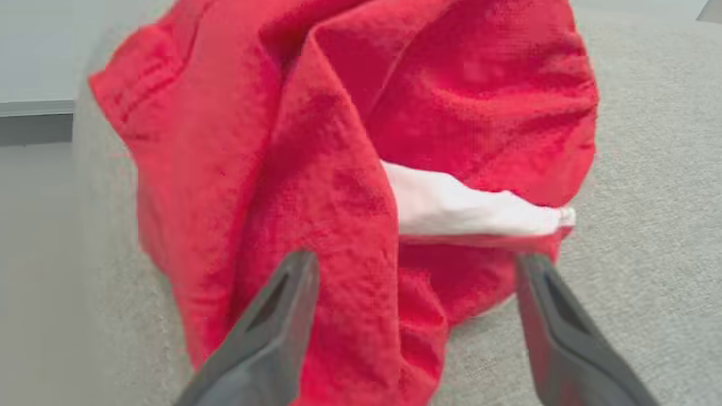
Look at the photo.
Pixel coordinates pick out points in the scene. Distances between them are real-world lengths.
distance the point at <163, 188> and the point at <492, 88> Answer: That's roughly 10.8 centimeters.
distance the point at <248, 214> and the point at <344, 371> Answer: That's roughly 5.5 centimeters.
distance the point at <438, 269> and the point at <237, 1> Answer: That's roughly 10.4 centimeters.
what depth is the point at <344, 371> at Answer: It's about 14.8 centimeters away.
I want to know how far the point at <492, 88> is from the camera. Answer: The point at <492, 88> sits about 16.5 centimeters away.
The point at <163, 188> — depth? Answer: Maybe 15.0 centimeters.
